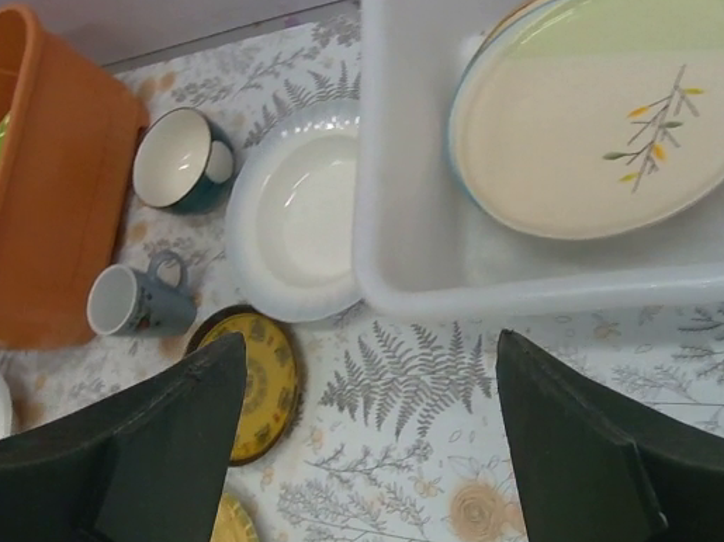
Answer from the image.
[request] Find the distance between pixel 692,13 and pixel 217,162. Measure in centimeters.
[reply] approx 41.9 cm
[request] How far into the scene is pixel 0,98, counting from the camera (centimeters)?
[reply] It's 75.6 cm away.
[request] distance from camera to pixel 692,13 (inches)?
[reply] About 14.0 in from the camera.
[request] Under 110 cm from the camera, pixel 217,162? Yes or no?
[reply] Yes.
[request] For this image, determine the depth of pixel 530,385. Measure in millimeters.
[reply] The depth is 116 mm.
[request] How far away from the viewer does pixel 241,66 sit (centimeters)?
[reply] 65.2 cm or so.
